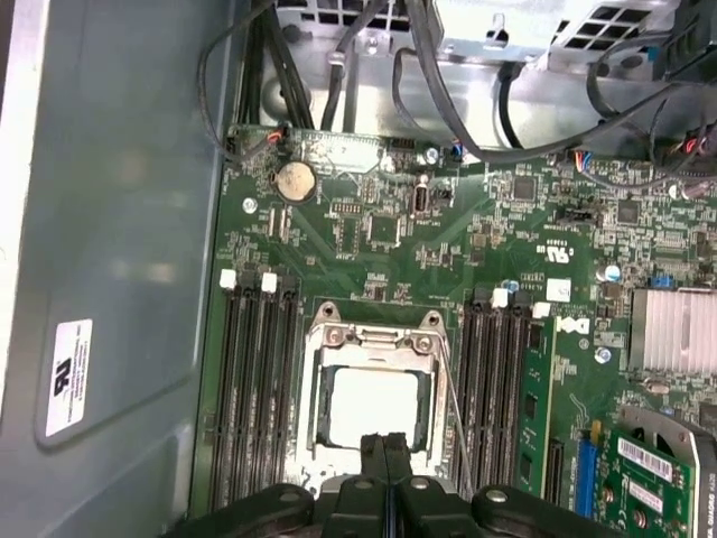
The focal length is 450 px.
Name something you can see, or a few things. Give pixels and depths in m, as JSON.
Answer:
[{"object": "cpu", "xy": [378, 408], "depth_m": 0.224}, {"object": "metal-framed socket", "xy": [325, 336], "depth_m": 0.228}]

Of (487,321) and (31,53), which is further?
(487,321)

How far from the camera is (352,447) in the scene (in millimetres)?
225

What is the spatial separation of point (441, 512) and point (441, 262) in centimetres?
15.5

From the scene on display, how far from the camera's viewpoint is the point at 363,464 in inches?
5.27

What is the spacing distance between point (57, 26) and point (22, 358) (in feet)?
0.252

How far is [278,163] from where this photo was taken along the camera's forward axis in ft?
0.778

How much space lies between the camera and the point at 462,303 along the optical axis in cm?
23.6

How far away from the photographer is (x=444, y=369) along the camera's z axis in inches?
9.13

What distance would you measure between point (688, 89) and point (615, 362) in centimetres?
15.4

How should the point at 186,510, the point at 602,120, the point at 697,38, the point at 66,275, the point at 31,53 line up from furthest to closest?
the point at 602,120
the point at 186,510
the point at 697,38
the point at 66,275
the point at 31,53

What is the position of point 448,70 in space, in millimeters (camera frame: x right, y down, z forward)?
(53, -117, 255)

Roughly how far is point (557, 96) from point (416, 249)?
124 mm

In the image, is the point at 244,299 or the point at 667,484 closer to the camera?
the point at 667,484

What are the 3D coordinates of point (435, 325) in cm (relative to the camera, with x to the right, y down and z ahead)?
(4.1, 2.7, 23.4)

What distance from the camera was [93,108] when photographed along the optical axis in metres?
0.121

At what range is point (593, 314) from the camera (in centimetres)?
23.7

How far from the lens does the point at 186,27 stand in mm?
178
